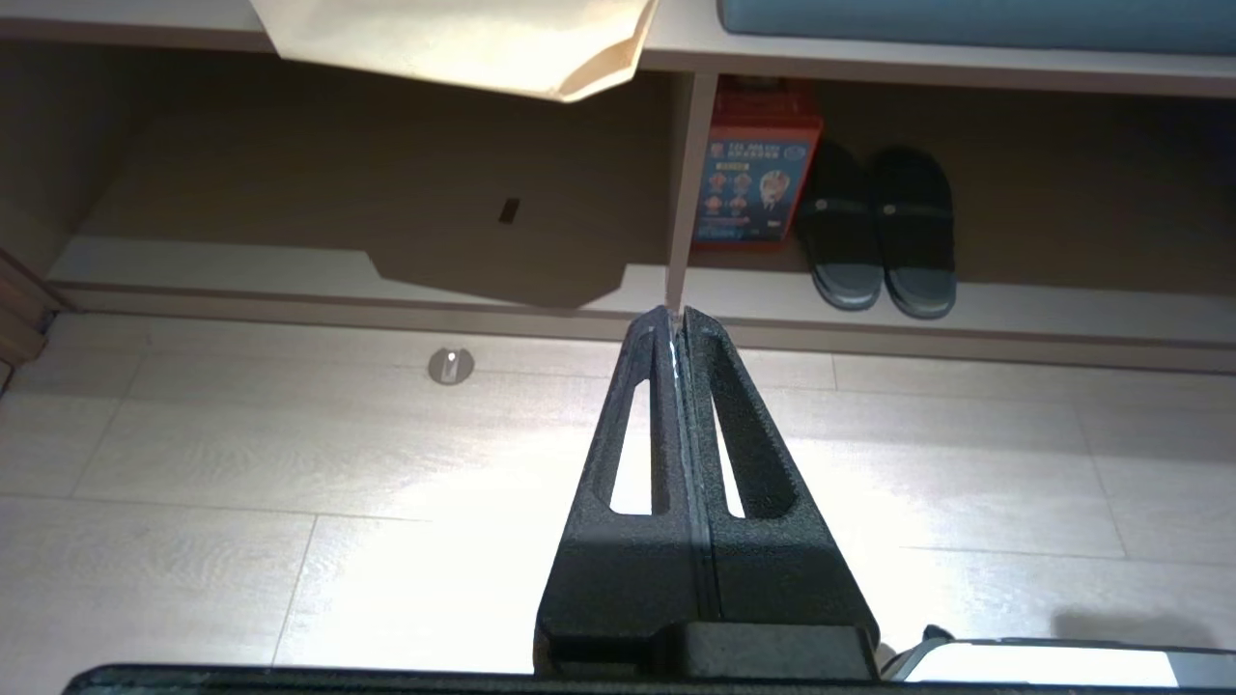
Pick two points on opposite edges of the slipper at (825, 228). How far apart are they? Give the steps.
Real span ≈ 10.0 cm
Opposite edges: (794, 233), (873, 221)
Span in the image = √((873 − 794)² + (233 − 221)²) = 80 px
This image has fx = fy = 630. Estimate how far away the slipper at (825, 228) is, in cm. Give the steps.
Depth = focal length × real span / span in the image = 630 × 10.0 / 80 = 78.8 cm
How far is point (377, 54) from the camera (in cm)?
44.4
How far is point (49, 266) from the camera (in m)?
0.789
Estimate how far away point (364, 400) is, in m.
0.789
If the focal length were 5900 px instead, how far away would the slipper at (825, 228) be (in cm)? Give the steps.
Depth = focal length × real span / span in the image = 5900 × 10.0 / 80 = 737.5 cm
